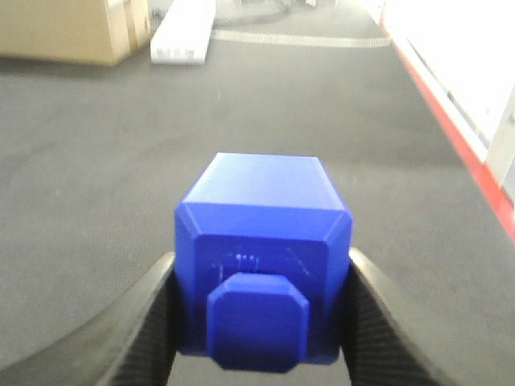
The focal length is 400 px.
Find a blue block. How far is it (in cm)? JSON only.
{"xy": [261, 213], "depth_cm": 10.8}
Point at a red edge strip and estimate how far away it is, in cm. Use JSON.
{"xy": [462, 140], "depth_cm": 73.1}
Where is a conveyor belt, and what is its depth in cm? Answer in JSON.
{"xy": [96, 153], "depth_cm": 65.1}
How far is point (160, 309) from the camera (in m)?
0.10
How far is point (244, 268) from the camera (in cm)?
10.2
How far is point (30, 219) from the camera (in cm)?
50.9
